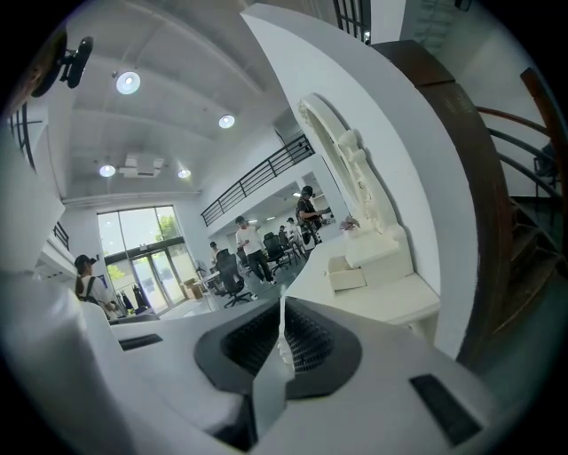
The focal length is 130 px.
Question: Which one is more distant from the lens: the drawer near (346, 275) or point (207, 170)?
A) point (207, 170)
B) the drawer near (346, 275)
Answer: A

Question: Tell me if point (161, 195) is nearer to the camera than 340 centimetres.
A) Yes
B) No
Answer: B

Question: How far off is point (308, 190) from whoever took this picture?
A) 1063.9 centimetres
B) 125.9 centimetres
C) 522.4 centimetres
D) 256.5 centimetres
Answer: D

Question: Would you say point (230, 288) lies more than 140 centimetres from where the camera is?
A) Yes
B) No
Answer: A

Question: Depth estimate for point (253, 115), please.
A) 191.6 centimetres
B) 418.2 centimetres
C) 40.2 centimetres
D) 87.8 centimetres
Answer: B

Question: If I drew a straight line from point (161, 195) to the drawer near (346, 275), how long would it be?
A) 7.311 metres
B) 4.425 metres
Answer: A

